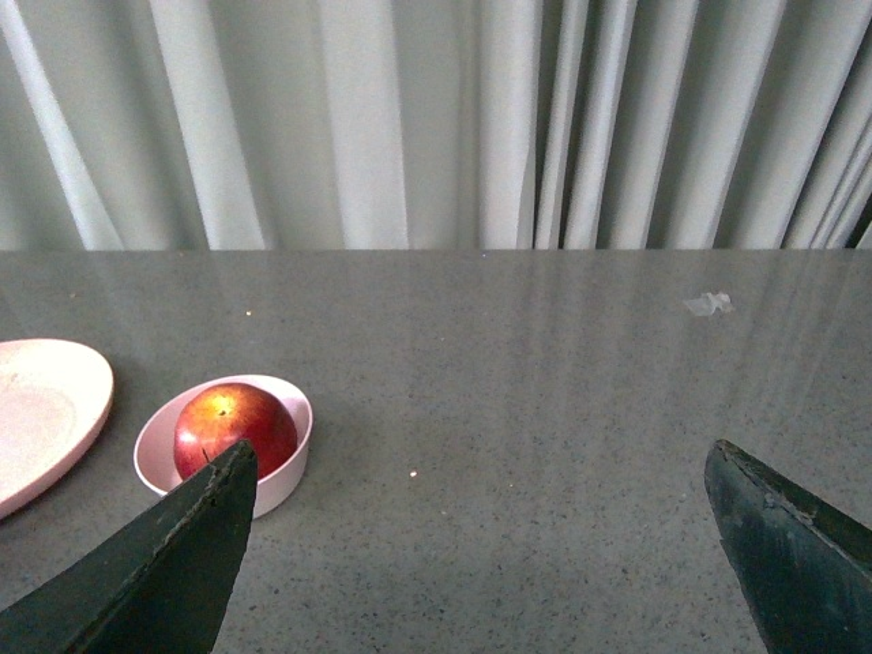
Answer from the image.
Q1. My fingers vs the apple: how far apart, left to right? Answer in a sentence.
A1. Lining my fingers up with the apple takes a sideways move of 13.5cm left.

Q2. Could you estimate how far the apple is from the camera? Answer in a sentence.
A2. The depth at the apple is 34.0cm.

